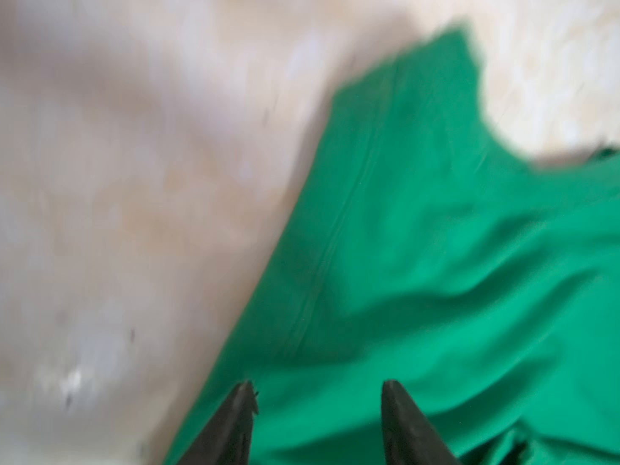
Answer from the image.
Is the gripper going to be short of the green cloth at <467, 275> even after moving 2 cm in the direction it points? Yep
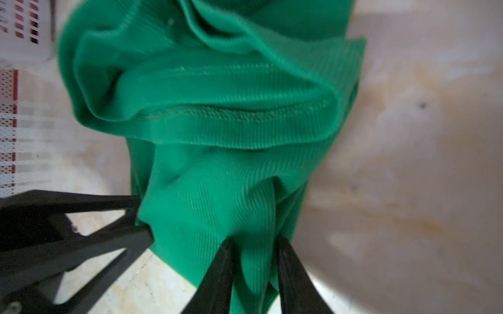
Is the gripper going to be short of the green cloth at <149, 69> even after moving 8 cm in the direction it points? Nope
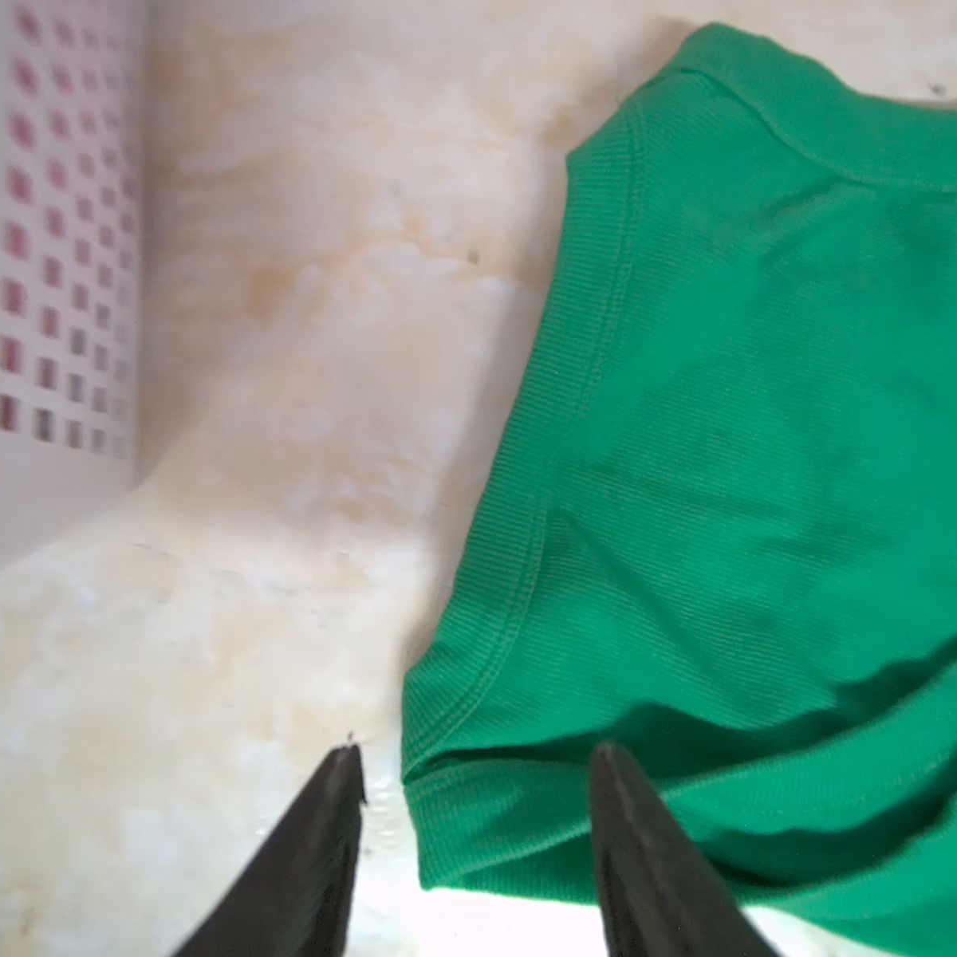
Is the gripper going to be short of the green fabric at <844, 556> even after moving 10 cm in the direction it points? Nope
